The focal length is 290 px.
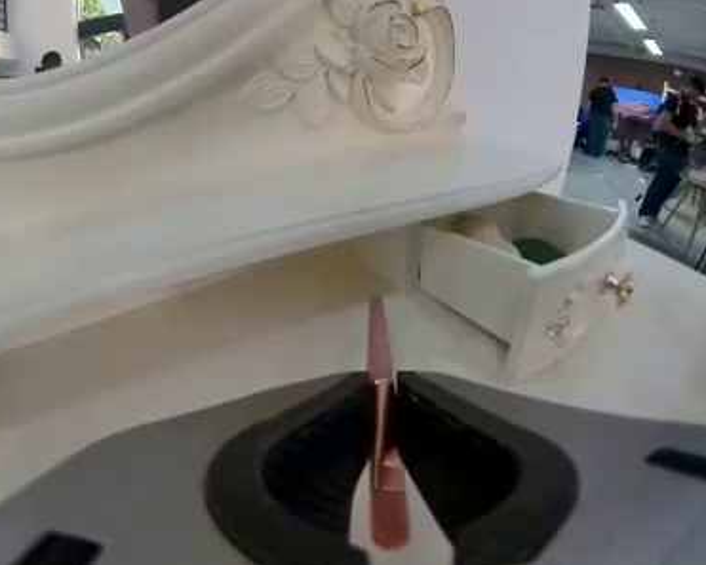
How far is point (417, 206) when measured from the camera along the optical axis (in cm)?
15.0

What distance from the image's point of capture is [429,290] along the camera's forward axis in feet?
0.712

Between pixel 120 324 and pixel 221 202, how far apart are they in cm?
14.9

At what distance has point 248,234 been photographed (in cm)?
12.4

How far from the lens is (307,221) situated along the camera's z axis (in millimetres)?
132

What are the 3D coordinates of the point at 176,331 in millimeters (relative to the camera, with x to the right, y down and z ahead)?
(-132, 41, 202)

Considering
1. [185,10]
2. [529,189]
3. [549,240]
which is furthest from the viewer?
[549,240]

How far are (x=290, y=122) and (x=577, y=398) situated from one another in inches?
10.92

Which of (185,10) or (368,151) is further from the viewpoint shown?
(368,151)

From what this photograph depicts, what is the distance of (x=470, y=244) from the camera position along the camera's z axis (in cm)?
16.6

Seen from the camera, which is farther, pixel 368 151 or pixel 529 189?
pixel 368 151

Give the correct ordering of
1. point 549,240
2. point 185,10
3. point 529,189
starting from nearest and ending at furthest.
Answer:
point 185,10 → point 529,189 → point 549,240

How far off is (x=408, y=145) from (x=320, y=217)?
17.9 centimetres

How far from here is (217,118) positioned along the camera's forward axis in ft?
0.577

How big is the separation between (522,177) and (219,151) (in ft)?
0.752

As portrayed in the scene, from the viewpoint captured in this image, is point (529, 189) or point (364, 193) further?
point (529, 189)

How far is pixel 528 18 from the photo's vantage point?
27.8 centimetres

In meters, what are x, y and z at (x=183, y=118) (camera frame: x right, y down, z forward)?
(-0.121, -0.108, 0.164)

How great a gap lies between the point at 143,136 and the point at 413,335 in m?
0.230

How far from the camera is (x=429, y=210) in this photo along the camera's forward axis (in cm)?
15.3

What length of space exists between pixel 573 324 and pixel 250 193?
8.37 inches

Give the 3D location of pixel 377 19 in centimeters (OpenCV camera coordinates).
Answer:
(1.6, -21.0, 17.0)

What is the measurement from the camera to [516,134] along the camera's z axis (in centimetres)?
40.9
